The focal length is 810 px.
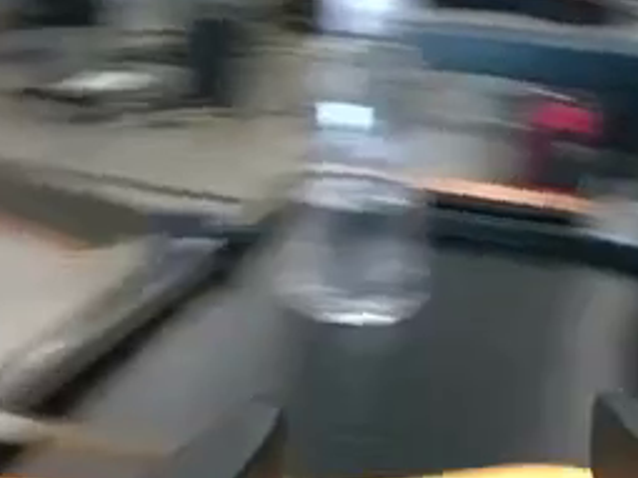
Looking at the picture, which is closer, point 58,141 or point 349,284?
point 349,284

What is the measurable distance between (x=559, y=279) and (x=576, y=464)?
26.8cm

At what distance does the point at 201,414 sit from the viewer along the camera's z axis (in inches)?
18.30

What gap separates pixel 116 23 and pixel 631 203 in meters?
4.456

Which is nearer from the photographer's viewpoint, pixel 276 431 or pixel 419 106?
pixel 276 431

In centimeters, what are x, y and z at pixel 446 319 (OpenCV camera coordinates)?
(9.4, 5.9, 59.0)

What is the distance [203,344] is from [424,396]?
0.153 meters

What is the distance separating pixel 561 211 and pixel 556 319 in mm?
206

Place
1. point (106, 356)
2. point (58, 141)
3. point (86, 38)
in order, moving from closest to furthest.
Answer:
point (106, 356)
point (58, 141)
point (86, 38)

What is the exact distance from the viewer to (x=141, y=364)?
0.515m

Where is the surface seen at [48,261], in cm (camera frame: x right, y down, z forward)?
(-89.1, 7.8, 274.3)

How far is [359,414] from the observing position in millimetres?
464

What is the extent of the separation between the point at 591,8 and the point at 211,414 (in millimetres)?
1006

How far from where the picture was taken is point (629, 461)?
0.089 metres

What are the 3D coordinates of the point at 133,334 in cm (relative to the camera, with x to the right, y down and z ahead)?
(-12.3, 6.4, 54.9)

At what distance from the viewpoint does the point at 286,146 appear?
4.051 m

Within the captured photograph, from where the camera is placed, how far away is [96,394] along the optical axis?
48.1 centimetres

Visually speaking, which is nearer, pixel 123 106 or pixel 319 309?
pixel 319 309

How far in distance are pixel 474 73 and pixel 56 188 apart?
2.637 metres

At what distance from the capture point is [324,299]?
58.1cm

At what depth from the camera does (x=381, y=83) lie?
1.737ft

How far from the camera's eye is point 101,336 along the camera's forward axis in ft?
1.720

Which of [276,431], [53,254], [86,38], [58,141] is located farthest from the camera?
[86,38]
